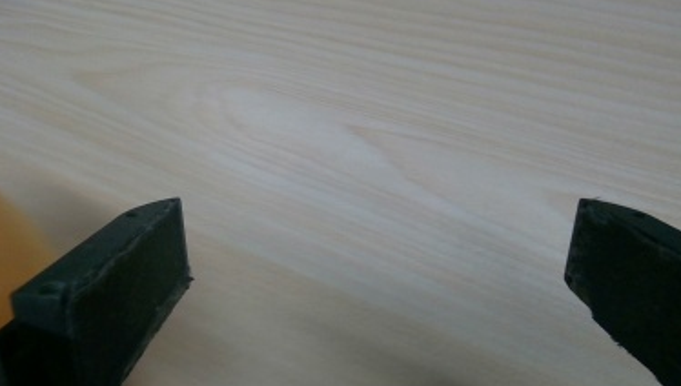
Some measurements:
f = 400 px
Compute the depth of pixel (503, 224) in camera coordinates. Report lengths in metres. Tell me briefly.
The camera sees pixel (503, 224) at a depth of 0.15 m.

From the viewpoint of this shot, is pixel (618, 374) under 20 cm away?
Yes

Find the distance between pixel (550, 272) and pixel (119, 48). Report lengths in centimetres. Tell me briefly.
The distance from pixel (550, 272) to pixel (119, 48) is 24 cm.

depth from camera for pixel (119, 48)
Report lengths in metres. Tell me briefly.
Pixel (119, 48) is at a depth of 0.22 m.

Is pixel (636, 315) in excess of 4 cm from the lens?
Yes

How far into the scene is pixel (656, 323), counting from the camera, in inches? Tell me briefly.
The camera sees pixel (656, 323) at a depth of 3 in.

